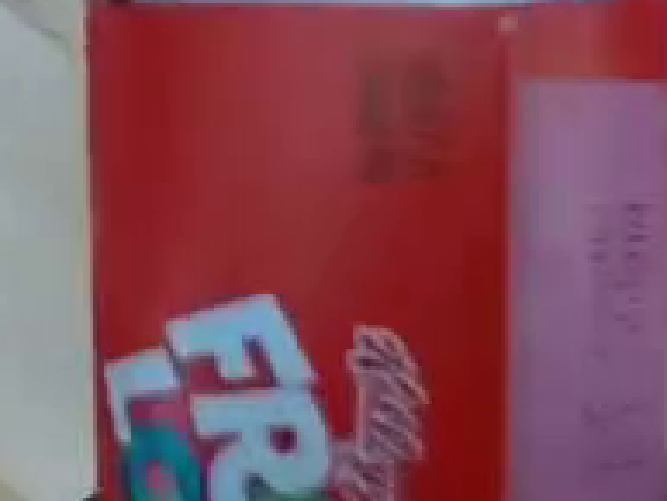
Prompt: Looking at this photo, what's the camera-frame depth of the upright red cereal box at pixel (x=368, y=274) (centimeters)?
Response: around 6.8 cm

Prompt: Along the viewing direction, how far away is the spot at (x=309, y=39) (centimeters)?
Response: around 6.8 cm

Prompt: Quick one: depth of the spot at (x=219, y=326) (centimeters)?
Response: around 6.9 cm

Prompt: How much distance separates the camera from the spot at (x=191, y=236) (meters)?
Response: around 0.069 m

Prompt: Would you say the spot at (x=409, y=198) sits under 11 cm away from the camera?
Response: yes

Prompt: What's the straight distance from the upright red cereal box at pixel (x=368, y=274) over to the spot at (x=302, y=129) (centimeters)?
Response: around 1.0 cm

